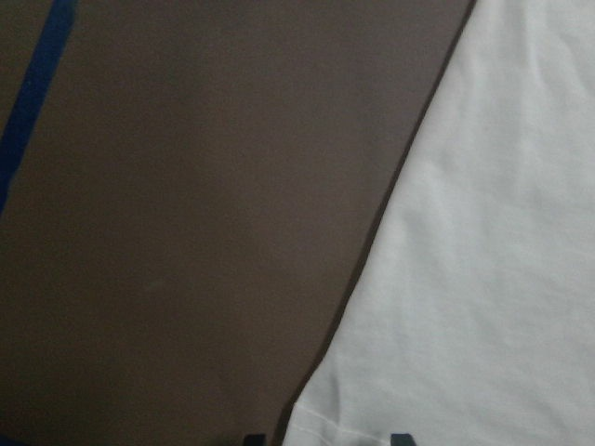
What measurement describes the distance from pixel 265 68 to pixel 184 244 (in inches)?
2.81

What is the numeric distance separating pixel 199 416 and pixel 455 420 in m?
0.09

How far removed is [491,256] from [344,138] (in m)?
0.07

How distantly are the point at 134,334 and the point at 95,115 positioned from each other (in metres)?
0.08

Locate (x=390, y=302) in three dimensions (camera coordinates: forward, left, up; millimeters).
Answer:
(160, -34, -28)

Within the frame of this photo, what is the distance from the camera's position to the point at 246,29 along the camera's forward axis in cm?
15.9

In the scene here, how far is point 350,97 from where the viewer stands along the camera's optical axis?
16.0cm

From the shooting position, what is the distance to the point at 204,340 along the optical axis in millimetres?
158

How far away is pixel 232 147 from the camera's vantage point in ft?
0.52

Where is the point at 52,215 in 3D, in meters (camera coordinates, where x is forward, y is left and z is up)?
(0.157, 0.089, 0.004)

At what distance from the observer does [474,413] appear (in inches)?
6.31

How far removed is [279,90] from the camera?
15.9cm

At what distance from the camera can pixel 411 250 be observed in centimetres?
16.0

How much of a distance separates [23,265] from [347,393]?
127mm

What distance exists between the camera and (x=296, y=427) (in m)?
0.16

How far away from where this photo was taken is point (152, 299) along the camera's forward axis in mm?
158

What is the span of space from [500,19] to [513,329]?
11.6cm

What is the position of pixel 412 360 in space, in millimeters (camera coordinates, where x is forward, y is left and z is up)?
(160, -42, -50)
